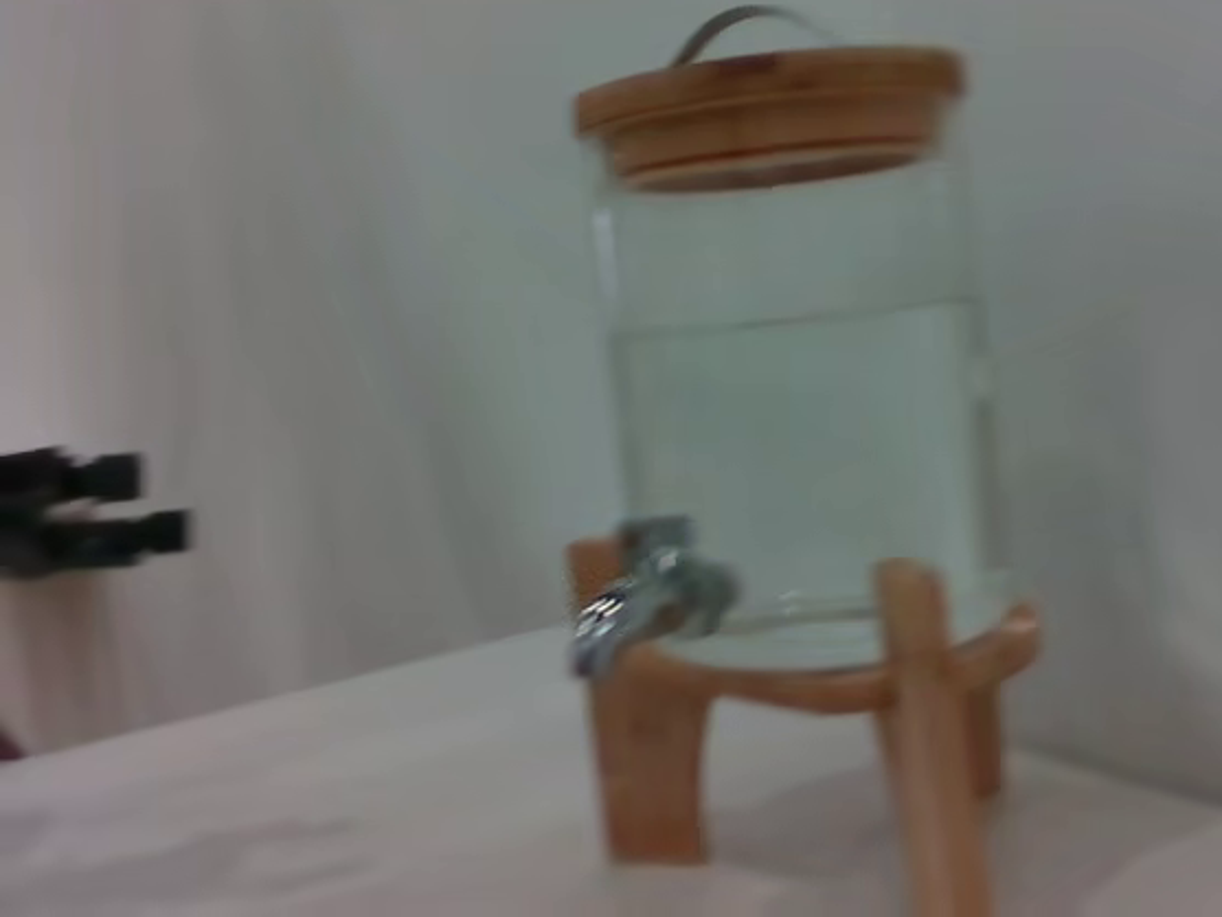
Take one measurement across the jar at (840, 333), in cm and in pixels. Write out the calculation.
Actual span ≈ 14.5 cm
Opposite edges: (611, 353), (983, 321)
Span in pixels = √((983 − 611)² + (353 − 321)²) = 373 px
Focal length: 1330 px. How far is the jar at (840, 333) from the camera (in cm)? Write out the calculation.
Distance from the camera = focal length × actual span / span in pixels = 1330 × 14.5 / 373 = 51.7 cm
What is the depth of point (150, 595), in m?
2.10
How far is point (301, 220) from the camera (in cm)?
136.3
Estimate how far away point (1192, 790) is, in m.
0.60
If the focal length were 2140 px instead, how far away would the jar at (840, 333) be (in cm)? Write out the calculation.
Distance from the camera = focal length × actual span / span in pixels = 2140 × 14.5 / 373 = 83.2 cm
